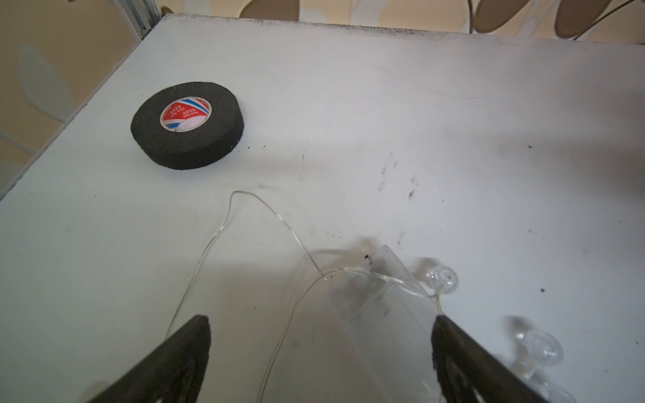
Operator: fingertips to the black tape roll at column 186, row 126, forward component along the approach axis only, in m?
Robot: 0.132 m
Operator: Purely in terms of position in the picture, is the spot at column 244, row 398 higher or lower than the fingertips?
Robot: lower
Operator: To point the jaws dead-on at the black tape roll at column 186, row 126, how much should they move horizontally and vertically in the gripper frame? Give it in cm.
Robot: left 11.3 cm, up 5.5 cm
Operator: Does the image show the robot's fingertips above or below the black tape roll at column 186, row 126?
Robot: below
